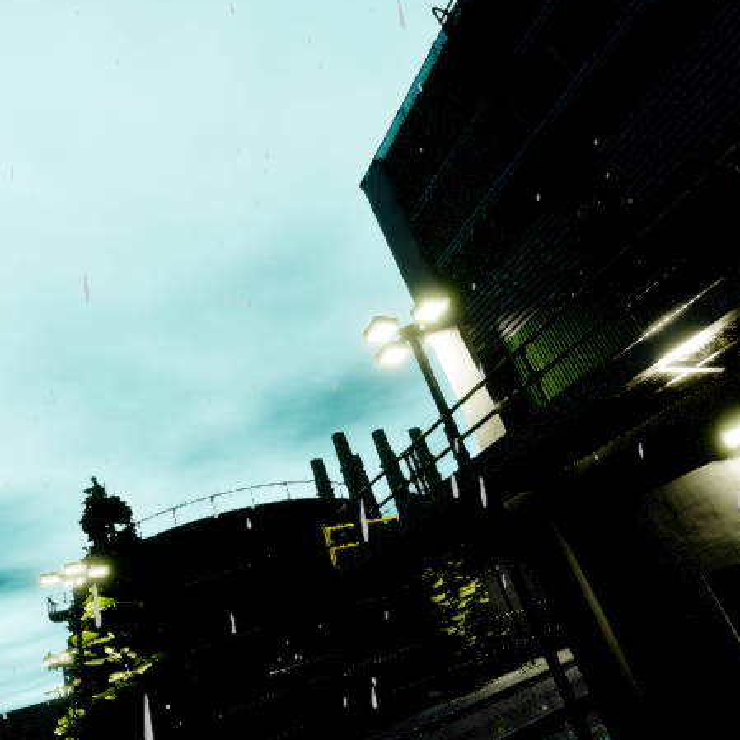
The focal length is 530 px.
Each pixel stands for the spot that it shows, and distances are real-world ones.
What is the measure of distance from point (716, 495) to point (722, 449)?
2.35 ft

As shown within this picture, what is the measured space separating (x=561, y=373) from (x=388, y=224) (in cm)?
683

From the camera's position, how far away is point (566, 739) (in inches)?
512

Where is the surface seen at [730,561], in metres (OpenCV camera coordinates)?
(5.40, 2.91, 7.80)

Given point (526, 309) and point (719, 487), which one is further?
point (526, 309)

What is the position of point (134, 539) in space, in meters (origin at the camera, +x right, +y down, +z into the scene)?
(-10.90, 7.90, 23.29)

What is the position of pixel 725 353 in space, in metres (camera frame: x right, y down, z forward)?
(5.26, -0.19, 8.05)

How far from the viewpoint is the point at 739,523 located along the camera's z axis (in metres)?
7.74

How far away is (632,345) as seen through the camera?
609 cm

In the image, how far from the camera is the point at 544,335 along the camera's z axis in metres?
10.8

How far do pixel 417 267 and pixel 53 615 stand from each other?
99.0 ft

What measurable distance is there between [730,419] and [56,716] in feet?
255

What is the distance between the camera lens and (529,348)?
1105cm

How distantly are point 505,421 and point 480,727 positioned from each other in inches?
502

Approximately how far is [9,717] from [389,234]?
7280 cm

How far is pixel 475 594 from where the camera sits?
116ft

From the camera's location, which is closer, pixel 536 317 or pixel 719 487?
pixel 719 487

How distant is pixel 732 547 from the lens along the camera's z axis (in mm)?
7794

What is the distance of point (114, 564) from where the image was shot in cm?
2312

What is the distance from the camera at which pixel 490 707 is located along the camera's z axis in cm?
2058
